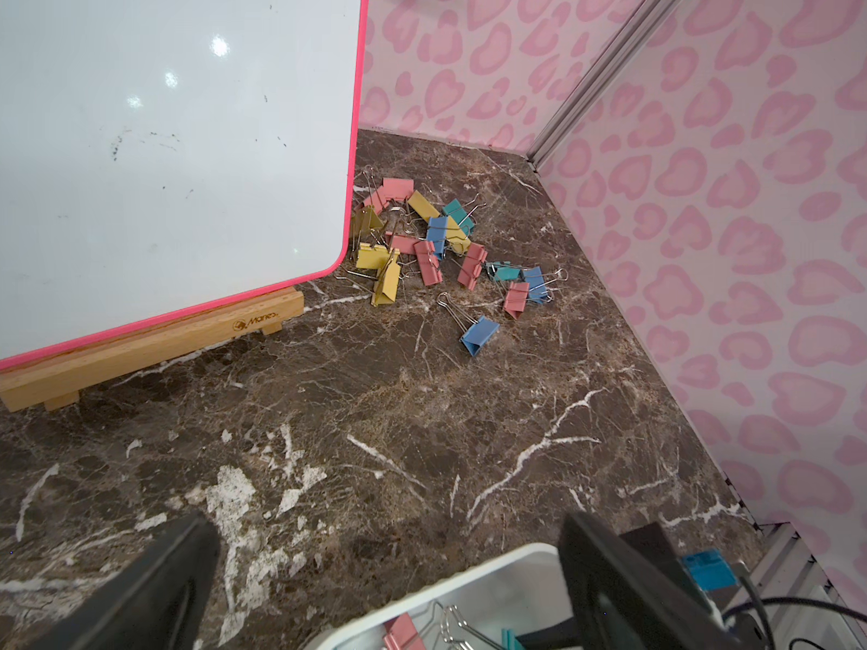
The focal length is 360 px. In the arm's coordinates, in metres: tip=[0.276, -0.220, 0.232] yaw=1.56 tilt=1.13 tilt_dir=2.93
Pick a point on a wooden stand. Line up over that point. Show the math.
Wooden stand: pixel (48, 380)
Where the gripper would land: (268, 573)
Error right in the picture: about -0.150 m
Error up in the picture: about 0.084 m
Picture right, in the arm's axes = (cos(yaw), sin(yaw)) = (cos(1.56), sin(1.56)) = (0.011, 1.000)
Picture up, in the arm's axes = (-sin(yaw), cos(yaw)) = (-1.000, 0.011)
Move = error right * picture right + error up * picture up = -0.150 * (0.011, 1.000) + 0.084 * (-1.000, 0.011) = (-0.086, -0.149) m
Target = tip + move = (0.276, -0.220) + (-0.086, -0.149) = (0.190, -0.369) m
Distance to move = sqrt((-0.086)^2 + (-0.149)^2) = 0.172 m
Lined up before the move (within 0.02 m)? 0.172 >= 0.02, so no
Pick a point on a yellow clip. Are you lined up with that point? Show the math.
Yellow clip: pixel (387, 280)
Where the gripper would land: (268, 573)
Error right in the picture: about 0.075 m
Error up in the picture: about 0.255 m
Picture right, in the arm's axes = (cos(yaw), sin(yaw)) = (cos(1.56), sin(1.56)) = (0.011, 1.000)
Picture up, in the arm's axes = (-sin(yaw), cos(yaw)) = (-1.000, 0.011)
Move = error right * picture right + error up * picture up = 0.075 * (0.011, 1.000) + 0.255 * (-1.000, 0.011) = (-0.254, 0.078) m
Target = tip + move = (0.276, -0.220) + (-0.254, 0.078) = (0.022, -0.142) m
Distance to move = sqrt((-0.254)^2 + 0.078^2) = 0.266 m
Lined up (within 0.02 m)? 0.266 >= 0.02, so no
